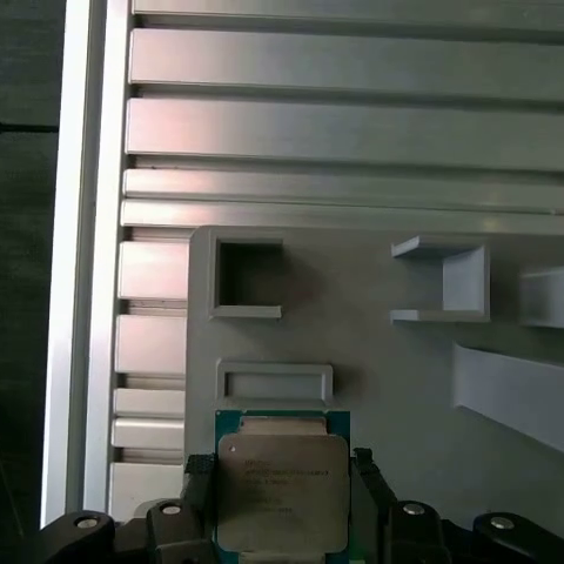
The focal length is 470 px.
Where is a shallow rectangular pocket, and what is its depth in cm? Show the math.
Position in the image: (274, 382)
Endpoints: (216, 379), (333, 383)
Span in pixels = √((333 - 216)² + (383 - 379)²) = 117 px
Actual span ≈ 5.8 cm
Distance from the camera = focal length × actual span / span in pixels = 470 × 5.8 / 117 = 23.3 cm
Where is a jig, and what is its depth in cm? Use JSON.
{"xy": [398, 387], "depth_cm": 24.5}
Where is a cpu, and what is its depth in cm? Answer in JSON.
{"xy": [283, 492], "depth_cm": 14.8}
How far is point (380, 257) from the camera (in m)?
0.247
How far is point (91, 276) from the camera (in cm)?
25.8
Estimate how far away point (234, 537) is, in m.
0.148
